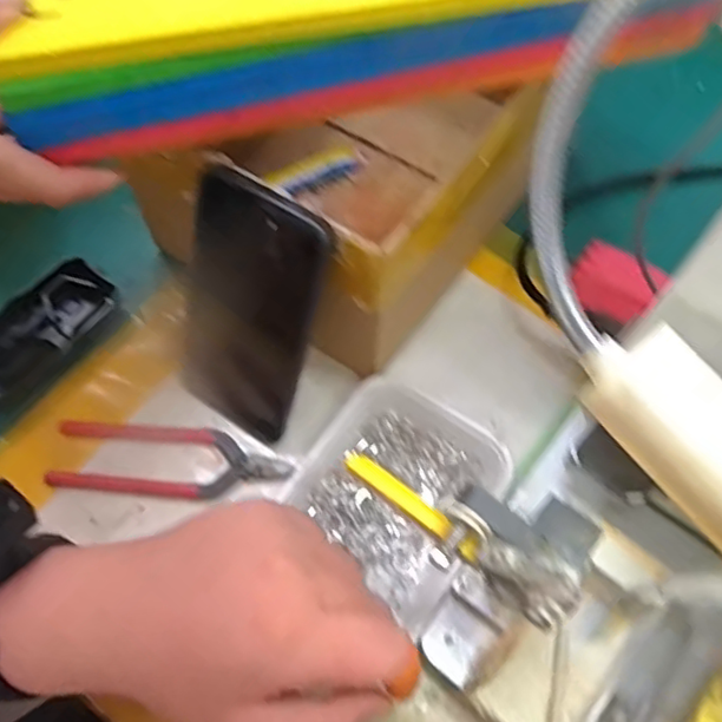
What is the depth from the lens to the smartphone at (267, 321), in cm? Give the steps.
Edges: (272, 188), (213, 409)
Actual span across the view ≈ 12.8 cm
Span in the image = √((272 − 213)² + (409 − 188)²) = 229 px
Focal length ≈ 690 px
Distance from the camera = focal length × actual span / span in the image = 690 × 12.8 / 229 = 38.6 cm
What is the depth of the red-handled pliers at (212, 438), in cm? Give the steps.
Edges: (45, 481), (294, 465)
Actual span across the view ≈ 15.3 cm
Span in the image = √((294 − 45)² + (481 − 465)²) = 250 px
Distance from the camera = focal length × actual span / span in the image = 690 × 15.3 / 250 = 42.2 cm
